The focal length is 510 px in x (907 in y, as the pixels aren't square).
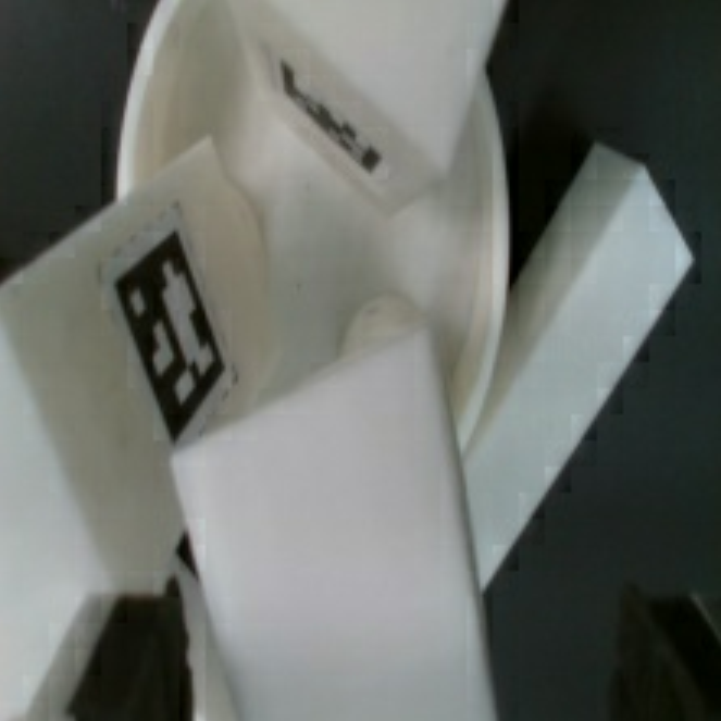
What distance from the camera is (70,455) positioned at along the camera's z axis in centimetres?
8.1

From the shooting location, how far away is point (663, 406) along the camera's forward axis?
17.2cm

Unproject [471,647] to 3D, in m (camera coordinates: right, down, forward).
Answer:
(0.015, 0.022, 0.070)

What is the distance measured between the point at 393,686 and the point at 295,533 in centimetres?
1.8

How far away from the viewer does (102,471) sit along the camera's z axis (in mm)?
85

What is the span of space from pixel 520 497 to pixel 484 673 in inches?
3.11

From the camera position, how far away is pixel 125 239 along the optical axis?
0.10m

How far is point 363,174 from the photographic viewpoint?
0.380ft

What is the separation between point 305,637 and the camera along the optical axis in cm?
7.0

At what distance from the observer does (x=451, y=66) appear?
0.07m

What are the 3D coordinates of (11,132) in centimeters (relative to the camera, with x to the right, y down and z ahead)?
(-10.6, -3.9, 15.8)

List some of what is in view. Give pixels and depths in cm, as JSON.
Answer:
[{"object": "seat", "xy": [455, 243], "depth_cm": 15.2}, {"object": "tagged leg", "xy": [154, 331], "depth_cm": 10.2}]

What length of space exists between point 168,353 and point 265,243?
0.184ft

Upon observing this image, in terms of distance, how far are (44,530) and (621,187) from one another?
0.432ft

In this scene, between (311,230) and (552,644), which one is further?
(552,644)

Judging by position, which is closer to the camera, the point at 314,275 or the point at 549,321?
the point at 549,321

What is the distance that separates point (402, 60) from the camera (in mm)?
67

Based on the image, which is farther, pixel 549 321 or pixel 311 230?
pixel 311 230
